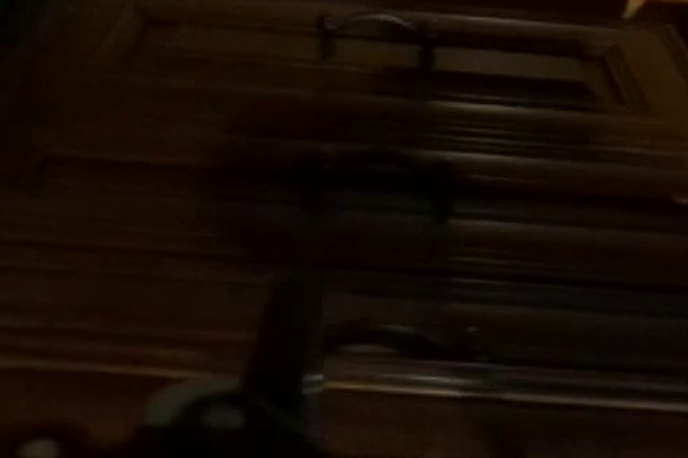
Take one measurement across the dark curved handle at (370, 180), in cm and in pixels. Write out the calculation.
True span ~ 9.0 cm
Endpoints: (303, 175), (454, 188)
Span in the image = sqrt((454 - 303)**2 + (188 - 175)**2) = 152 px
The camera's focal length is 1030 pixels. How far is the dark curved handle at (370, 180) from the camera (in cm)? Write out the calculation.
Distance from the camera = focal length * true span / span in the image = 1030 * 9.0 / 152 = 61.0 cm
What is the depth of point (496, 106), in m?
0.726
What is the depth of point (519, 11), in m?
0.914
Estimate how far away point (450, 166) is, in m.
0.635
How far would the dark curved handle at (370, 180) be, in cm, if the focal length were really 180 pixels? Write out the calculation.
Distance from the camera = focal length * true span / span in the image = 180 * 9.0 / 152 = 10.7 cm
